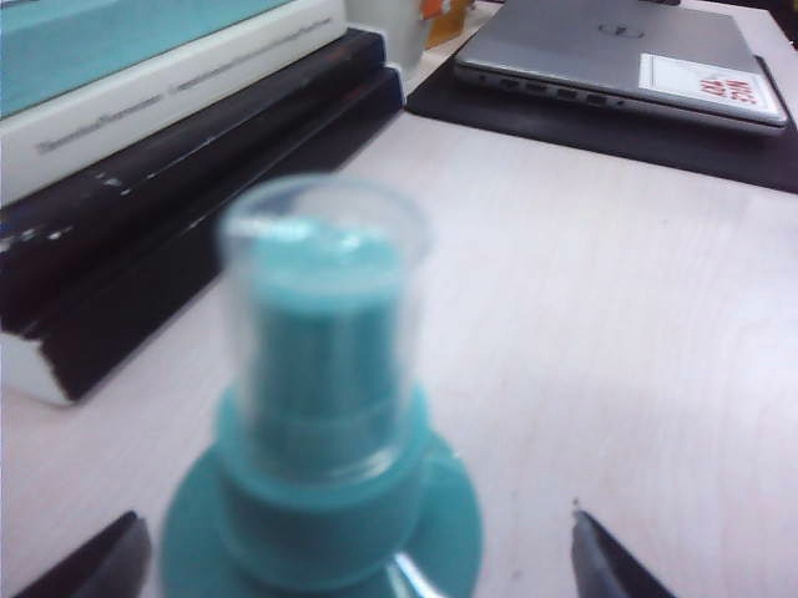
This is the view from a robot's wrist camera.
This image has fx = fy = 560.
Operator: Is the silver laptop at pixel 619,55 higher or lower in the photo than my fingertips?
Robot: higher
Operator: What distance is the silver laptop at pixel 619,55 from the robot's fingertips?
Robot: 17.5 inches
